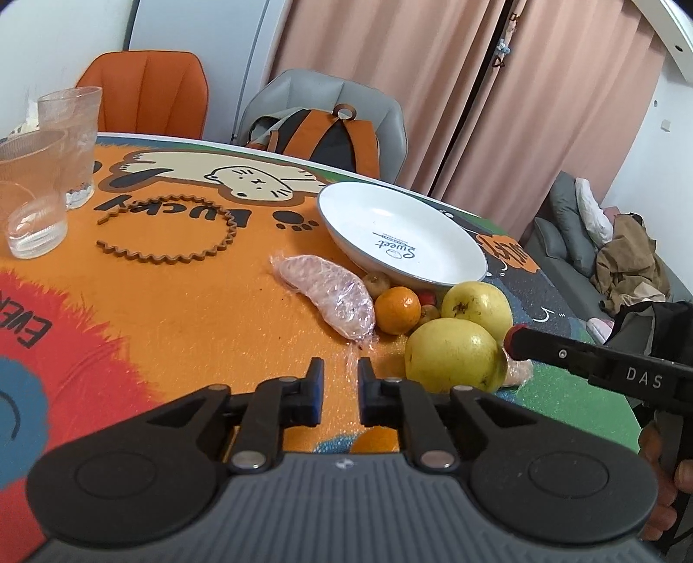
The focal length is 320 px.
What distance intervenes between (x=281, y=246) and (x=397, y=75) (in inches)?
56.22

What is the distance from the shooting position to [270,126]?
0.762 meters

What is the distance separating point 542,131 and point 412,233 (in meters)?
1.751

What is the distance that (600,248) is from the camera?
63.79 inches

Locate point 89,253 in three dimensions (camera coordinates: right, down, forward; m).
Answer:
(-0.223, -0.031, 0.218)

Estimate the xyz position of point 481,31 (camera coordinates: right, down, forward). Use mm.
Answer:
(688, -1270, 1105)

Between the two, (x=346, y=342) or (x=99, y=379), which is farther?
(x=346, y=342)

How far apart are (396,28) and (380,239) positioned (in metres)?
1.403

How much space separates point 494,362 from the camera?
196 mm

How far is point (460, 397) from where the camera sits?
0.088 m

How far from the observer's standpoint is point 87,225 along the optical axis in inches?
9.47

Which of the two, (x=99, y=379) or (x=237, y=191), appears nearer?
(x=99, y=379)

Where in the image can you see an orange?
[374, 439]

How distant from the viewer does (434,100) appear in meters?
1.382

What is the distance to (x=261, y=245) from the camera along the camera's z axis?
0.997ft

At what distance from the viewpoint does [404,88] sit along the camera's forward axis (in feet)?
4.406

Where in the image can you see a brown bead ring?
(169, 229)

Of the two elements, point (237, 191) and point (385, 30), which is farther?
point (385, 30)

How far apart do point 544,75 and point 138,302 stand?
203.3cm

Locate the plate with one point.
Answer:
(346, 225)
